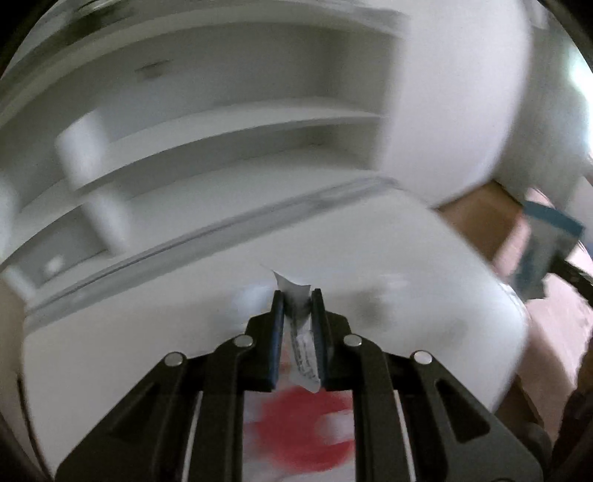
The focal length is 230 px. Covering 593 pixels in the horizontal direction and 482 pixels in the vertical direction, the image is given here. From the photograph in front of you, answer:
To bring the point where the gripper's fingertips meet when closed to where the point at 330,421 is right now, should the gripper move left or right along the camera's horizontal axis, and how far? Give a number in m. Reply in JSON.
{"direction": "right", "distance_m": 0.031}

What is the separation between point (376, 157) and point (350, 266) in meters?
0.265

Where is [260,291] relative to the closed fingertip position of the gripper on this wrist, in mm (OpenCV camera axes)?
(-40, 17, 121)

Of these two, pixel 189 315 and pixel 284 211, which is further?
pixel 284 211

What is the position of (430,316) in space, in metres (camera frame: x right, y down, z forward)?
(0.167, 0.087, 0.238)

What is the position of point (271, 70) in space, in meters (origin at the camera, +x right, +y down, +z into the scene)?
(-0.045, -0.316, 0.320)

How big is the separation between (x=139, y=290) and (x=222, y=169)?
0.279 meters

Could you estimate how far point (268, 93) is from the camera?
35.4cm

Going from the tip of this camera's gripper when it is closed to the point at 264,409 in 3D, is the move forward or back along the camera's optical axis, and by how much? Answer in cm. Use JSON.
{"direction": "forward", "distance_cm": 3.7}

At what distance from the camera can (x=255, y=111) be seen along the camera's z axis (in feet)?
1.028

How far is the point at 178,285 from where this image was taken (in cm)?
24.8

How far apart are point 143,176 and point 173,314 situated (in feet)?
0.868

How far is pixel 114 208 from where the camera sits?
0.985 ft

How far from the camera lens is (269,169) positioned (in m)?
0.425

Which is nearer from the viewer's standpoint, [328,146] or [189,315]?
[189,315]

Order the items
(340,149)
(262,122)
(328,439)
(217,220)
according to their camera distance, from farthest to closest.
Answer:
(340,149) > (217,220) > (262,122) > (328,439)

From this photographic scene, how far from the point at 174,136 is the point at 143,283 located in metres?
0.196

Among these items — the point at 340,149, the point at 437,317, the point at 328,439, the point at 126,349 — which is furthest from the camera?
the point at 340,149

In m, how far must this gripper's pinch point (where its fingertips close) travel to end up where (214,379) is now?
0.078

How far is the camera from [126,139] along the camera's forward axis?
0.249 meters

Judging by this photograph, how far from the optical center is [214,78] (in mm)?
281

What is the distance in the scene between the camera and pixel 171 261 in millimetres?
269

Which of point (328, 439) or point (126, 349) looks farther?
point (126, 349)

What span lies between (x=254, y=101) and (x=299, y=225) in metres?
0.250

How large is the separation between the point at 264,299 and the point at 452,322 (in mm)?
240

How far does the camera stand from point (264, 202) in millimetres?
357

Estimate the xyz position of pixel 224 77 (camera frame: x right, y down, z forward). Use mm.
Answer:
(-120, -280, 288)
